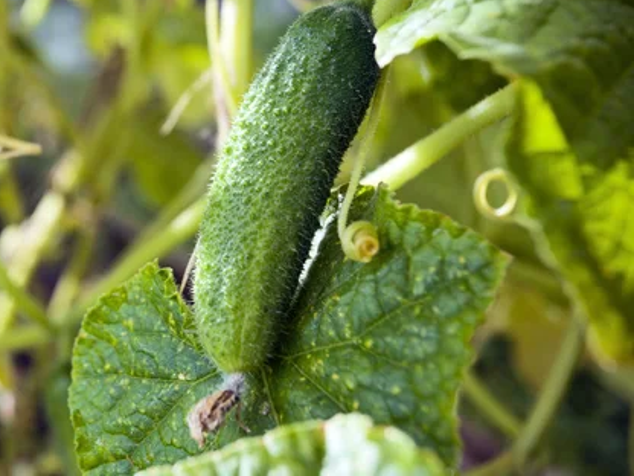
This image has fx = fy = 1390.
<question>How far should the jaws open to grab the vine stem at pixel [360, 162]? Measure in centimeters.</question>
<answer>0.3 cm</answer>
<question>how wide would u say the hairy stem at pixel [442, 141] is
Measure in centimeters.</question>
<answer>0.8 cm</answer>
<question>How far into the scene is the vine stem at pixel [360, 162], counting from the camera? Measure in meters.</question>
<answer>0.378 m</answer>
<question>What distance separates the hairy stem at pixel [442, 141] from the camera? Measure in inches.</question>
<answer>17.1 in</answer>
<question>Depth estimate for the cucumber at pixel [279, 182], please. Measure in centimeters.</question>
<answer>36.4 cm</answer>
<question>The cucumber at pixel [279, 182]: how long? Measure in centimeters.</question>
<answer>10.1 cm</answer>
